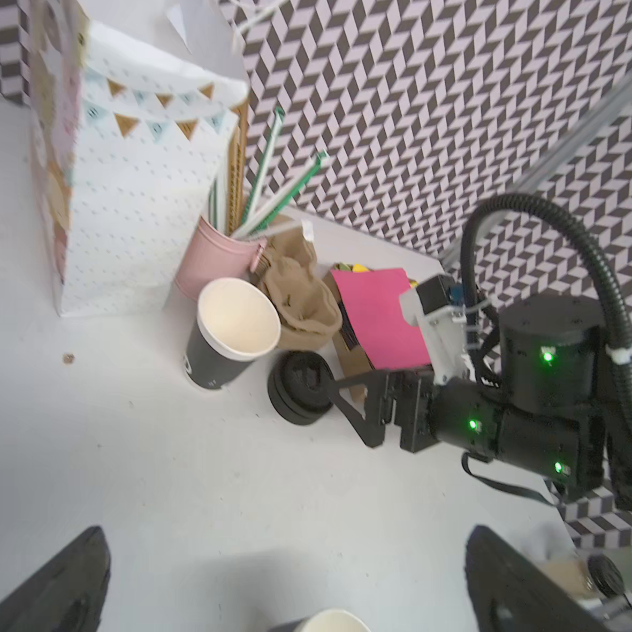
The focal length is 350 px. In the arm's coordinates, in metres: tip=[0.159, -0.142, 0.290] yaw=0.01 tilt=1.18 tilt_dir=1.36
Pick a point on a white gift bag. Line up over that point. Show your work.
White gift bag: pixel (134, 102)
Going straight down, the gripper lands at: (116, 612)
Error right in the image ≈ -0.087 m (measured parallel to the ground, though from here the point appears right of the landing spot)
Error up in the image ≈ 0.258 m
Image right, in the arm's axes = (cos(yaw), sin(yaw)) = (cos(0.01), sin(0.01)) = (1.000, 0.010)
Image up, in the arm's axes = (-sin(yaw), cos(yaw)) = (-0.010, 1.000)
Move = error right * image right + error up * image up = -0.087 * (1.000, 0.010) + 0.258 * (-0.010, 1.000) = (-0.090, 0.257) m
Goal = tip + move = (0.159, -0.142) + (-0.090, 0.257) = (0.069, 0.115) m
Length of the move = sqrt((-0.090)^2 + 0.257^2) = 0.272 m
Lined up before moving (within 0.02 m)? 0.272 >= 0.02, so no
